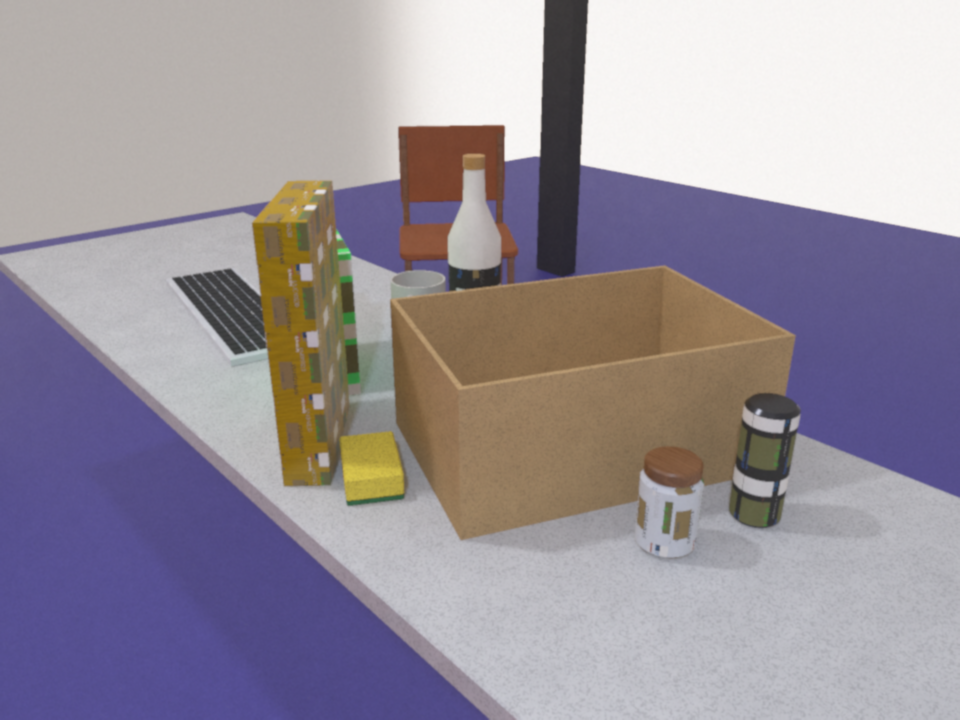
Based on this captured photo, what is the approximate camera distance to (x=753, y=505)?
2.680 feet

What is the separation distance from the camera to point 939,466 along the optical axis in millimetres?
2455

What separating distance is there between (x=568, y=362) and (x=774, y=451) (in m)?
0.35

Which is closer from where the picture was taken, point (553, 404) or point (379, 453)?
point (553, 404)

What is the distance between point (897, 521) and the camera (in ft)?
2.76

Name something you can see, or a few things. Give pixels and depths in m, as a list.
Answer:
- sponge (371, 468): 0.873 m
- keyboard (225, 312): 1.359 m

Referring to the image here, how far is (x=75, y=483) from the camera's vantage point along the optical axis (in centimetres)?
237.7

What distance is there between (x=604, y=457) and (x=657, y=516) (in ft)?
0.31

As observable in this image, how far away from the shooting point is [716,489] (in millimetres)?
895

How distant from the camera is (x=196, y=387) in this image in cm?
113.1

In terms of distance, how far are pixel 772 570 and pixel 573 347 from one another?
0.41 m

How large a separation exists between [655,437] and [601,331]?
0.865ft

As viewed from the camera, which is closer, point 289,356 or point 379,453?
point 289,356

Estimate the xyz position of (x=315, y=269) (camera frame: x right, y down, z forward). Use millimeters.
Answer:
(-169, -93, 825)

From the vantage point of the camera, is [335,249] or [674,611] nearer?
[674,611]

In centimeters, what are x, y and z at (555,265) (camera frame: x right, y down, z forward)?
(38.7, -48.4, 411.8)

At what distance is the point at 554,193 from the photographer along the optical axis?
3.98 metres

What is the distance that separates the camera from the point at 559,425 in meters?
0.80
